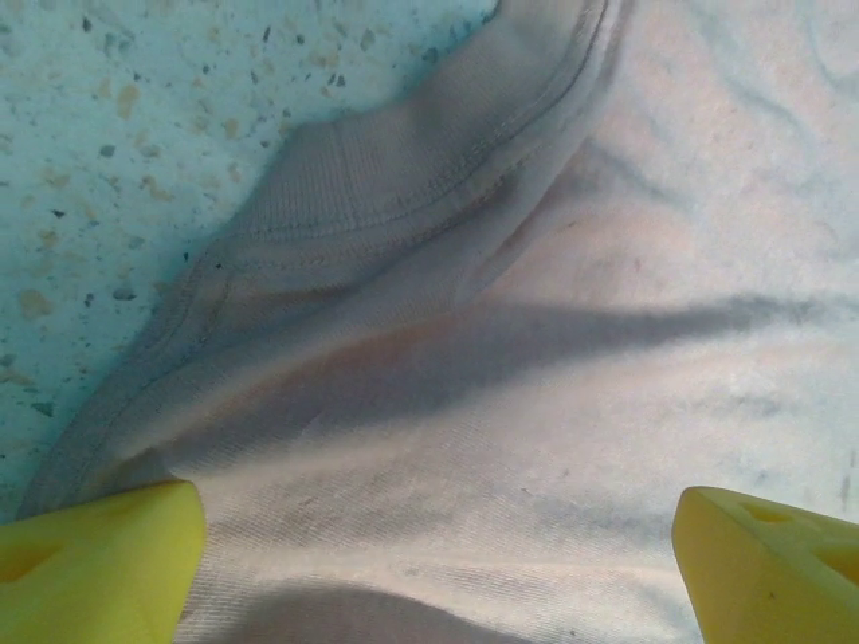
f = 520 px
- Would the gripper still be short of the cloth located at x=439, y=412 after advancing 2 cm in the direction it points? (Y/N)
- Y
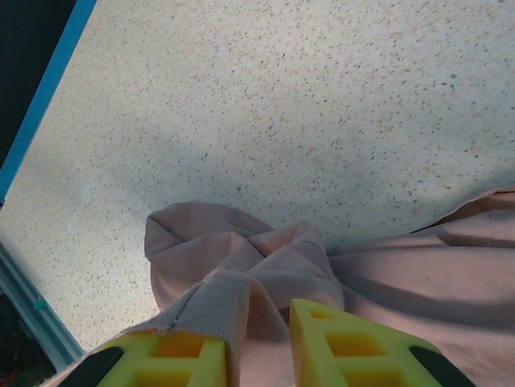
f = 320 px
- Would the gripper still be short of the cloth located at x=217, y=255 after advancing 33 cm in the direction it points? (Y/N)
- N
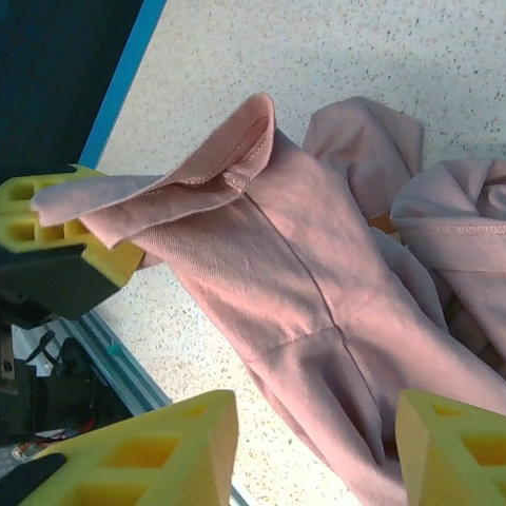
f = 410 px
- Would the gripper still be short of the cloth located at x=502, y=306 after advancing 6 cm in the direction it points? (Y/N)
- Y
